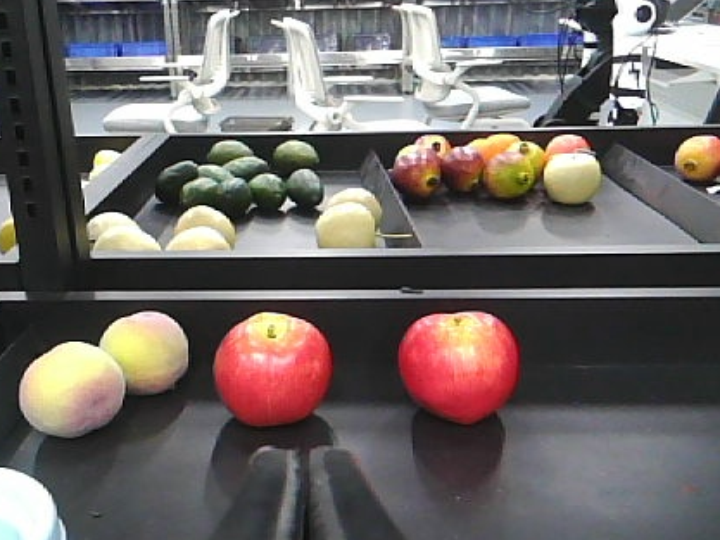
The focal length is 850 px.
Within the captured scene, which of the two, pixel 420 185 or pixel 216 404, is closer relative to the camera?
pixel 216 404

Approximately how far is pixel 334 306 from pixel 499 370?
178 millimetres

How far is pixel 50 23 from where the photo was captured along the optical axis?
0.79 m

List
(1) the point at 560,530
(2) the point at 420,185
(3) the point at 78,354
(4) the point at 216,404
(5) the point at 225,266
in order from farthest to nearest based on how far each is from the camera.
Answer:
(2) the point at 420,185, (5) the point at 225,266, (4) the point at 216,404, (3) the point at 78,354, (1) the point at 560,530

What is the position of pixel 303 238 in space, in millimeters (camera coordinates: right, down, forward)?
(-80, -43, 1181)

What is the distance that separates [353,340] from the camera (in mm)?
804

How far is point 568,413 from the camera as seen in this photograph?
2.400 ft

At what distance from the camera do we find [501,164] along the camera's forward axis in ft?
4.42

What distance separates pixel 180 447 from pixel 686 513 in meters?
0.37

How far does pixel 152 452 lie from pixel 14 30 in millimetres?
388

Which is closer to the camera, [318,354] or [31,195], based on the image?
[318,354]

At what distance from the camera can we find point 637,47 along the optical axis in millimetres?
2190

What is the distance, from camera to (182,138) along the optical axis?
5.058 feet

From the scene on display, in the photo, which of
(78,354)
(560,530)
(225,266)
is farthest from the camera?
(225,266)

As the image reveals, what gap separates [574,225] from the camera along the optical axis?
1.24 metres

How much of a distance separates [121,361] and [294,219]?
1.881 ft

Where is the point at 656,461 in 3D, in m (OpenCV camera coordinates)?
(0.221, 0.144, 0.658)

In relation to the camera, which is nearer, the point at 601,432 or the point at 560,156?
the point at 601,432

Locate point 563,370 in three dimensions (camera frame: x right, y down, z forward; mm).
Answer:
(188, 94, 809)

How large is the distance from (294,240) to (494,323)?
50.9cm

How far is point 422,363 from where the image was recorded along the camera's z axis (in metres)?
0.69

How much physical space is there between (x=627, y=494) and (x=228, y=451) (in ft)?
0.98

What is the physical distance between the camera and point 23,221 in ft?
2.62
